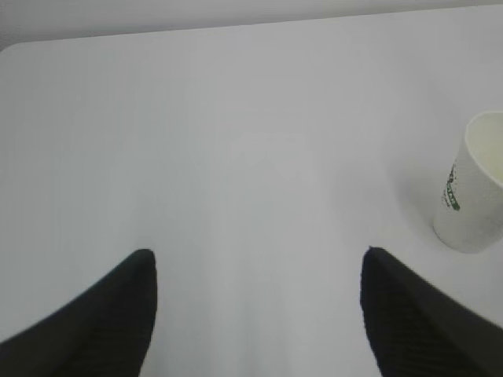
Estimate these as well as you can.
the paper cup distance (gripper tips) (centimeters):
26.1
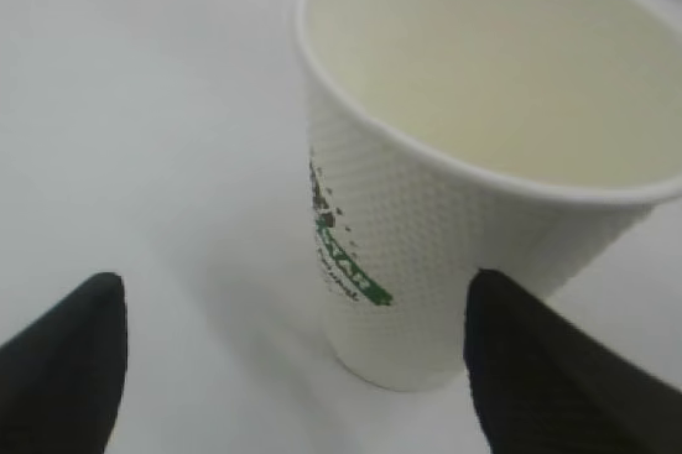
the white paper cup at (473, 178) distance (gripper tips) (centimeters):
4.4
